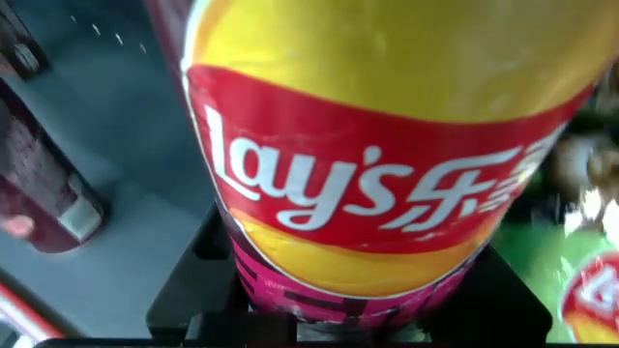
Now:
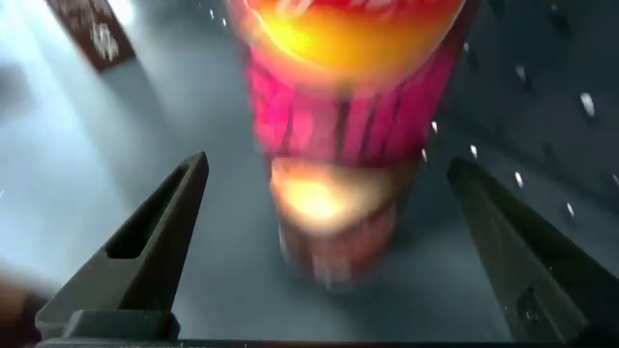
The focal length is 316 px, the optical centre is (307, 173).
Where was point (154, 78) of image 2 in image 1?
[70, 83]
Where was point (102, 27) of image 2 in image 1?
[23, 49]
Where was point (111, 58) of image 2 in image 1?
[32, 72]
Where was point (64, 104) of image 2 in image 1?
out of view
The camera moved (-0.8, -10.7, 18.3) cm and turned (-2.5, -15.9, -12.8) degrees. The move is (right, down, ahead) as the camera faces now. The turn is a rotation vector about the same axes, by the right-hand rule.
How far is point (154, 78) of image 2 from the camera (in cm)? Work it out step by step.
Match in image 1: (70, 83)
Lens distortion: small
Corrected for the turn = (70, 83) rotated by (2.5, 15.9, 12.8) degrees = (206, 46)
Parallax in x = 206 - 154 = 52 px
Pixels from centre = 206 - 307 = -101 px
Depth = (focal length * move right - pixels from centre * move ahead) / parallax = (316 * (-0.8) - (-101) * 18.3) / 52 = (-252.8 - (-1848.3)) / 52 = 1595.5 / 52 = 30.7 cm
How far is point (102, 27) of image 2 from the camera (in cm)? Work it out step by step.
Match in image 1: (23, 49)
Lens distortion: small
Corrected for the turn = (23, 49) rotated by (2.5, 15.9, 12.8) degrees = (177, 12)
Parallax in x = 177 - 102 = 75 px
Pixels from centre = 177 - 307 = -130 px
Depth = (focal length * move right - pixels from centre * move ahead) / parallax = (316 * (-0.8) - (-130) * 18.3) / 75 = (-252.8 - (-2379)) / 75 = 2126.2 / 75 = 28.3 cm
